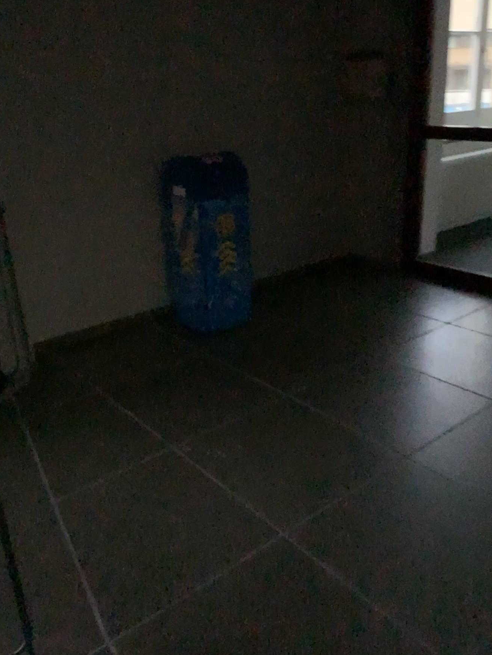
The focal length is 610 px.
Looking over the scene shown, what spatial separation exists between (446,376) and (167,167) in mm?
1949

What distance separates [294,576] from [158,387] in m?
1.46

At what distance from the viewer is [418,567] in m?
1.93

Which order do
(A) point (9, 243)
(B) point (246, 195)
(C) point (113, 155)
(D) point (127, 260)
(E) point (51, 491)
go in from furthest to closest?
(B) point (246, 195) > (D) point (127, 260) > (C) point (113, 155) > (A) point (9, 243) > (E) point (51, 491)

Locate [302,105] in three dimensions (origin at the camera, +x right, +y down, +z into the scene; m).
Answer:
(0.42, -1.66, 4.49)

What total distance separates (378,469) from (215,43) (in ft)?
9.54

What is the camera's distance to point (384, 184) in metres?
4.67

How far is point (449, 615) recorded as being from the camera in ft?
5.78

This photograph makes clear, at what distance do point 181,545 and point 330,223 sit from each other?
134 inches

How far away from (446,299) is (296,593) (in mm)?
2762

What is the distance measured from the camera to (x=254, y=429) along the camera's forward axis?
2754mm

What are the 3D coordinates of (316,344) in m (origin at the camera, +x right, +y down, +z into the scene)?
(0.42, 0.10, 3.56)

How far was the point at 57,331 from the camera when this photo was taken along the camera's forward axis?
3.76 meters

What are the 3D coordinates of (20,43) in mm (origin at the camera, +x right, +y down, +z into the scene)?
(-1186, -1495, 3155)

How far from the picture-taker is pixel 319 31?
4.38 meters

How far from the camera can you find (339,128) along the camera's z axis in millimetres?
4744

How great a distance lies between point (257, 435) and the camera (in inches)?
107

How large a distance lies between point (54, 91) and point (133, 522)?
2.40 m

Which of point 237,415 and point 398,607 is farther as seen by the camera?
point 237,415

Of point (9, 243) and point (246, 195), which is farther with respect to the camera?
point (246, 195)

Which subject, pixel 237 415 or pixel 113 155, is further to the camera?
pixel 113 155

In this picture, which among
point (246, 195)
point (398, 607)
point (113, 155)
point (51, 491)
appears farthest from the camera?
point (246, 195)

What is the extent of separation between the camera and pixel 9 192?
3.32 meters
